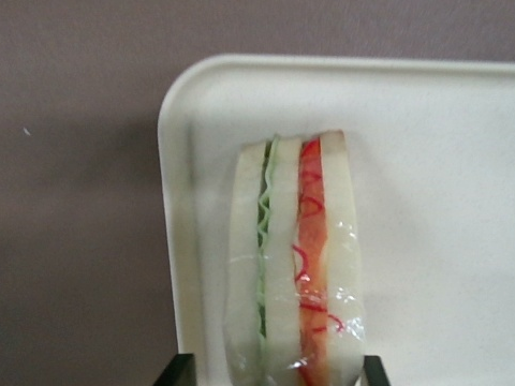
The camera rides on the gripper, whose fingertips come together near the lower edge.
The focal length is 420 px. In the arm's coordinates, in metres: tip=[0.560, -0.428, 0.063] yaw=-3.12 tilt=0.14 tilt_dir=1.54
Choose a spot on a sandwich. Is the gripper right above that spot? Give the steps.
Sandwich: at (292, 317)
Going straight down, the gripper lands at: (280, 370)
Offset right in the picture ≈ 0.007 m
Offset up in the picture ≈ 0.031 m
Picture right, in the arm's axes = (cos(yaw), sin(yaw)) = (cos(-3.12), sin(-3.12)) = (-1.000, -0.022)
Picture up, in the arm's axes = (-sin(yaw), cos(yaw)) = (0.022, -1.000)
Move = offset right · picture right + offset up · picture up = 0.007 · (-1.000, -0.022) + 0.031 · (0.022, -1.000) = (-0.006, -0.031) m
Goal = tip + move = (0.560, -0.428) + (-0.006, -0.031) = (0.554, -0.459) m
Length of the move = √((-0.006)² + (-0.031)²) = 0.032 m
Lined up (within 0.02 m)? 0.032 ≥ 0.02, so no
